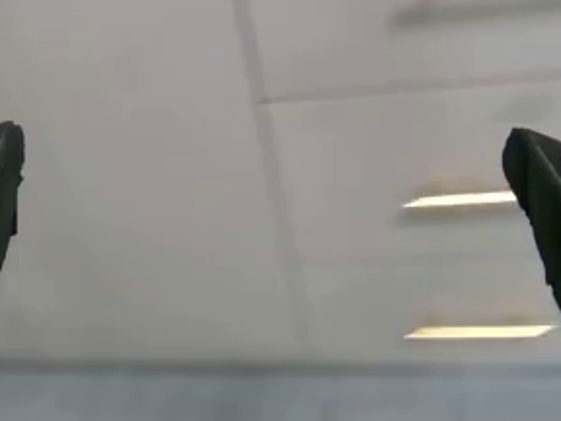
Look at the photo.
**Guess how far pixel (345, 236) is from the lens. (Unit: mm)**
731 millimeters.

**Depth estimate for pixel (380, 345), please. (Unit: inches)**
35.2 inches.

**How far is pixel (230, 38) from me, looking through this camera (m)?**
0.547 meters.

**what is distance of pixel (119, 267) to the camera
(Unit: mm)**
789 millimeters.

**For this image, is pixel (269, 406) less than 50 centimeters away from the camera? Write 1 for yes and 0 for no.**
0

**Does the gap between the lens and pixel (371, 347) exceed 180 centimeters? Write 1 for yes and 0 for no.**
0

